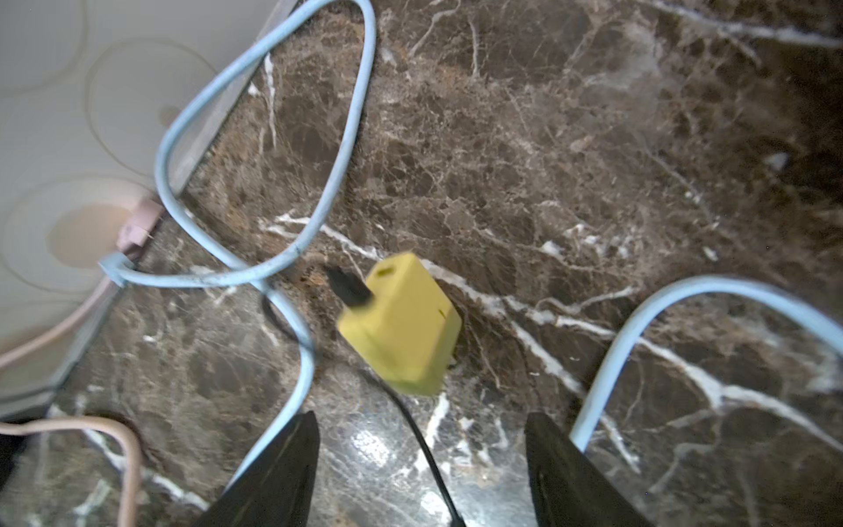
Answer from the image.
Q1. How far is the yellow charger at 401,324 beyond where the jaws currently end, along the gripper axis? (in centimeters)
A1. About 3.6 cm, forward only.

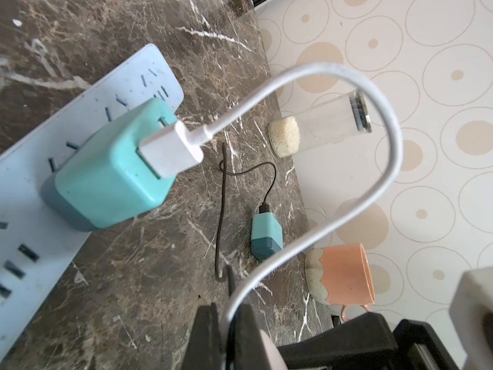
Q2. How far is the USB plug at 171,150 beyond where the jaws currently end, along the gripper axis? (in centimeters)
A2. About 1.7 cm, forward only.

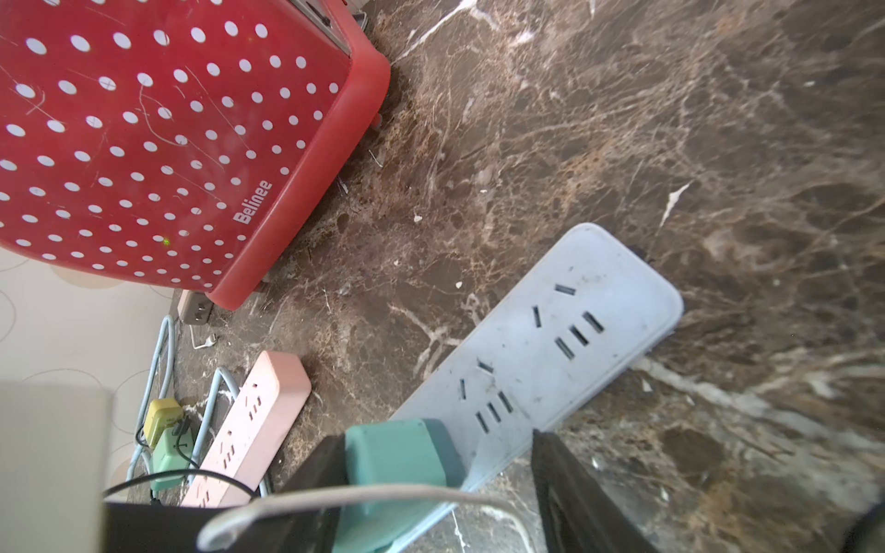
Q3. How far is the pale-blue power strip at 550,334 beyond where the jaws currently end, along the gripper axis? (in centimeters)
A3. About 3.0 cm, forward only.

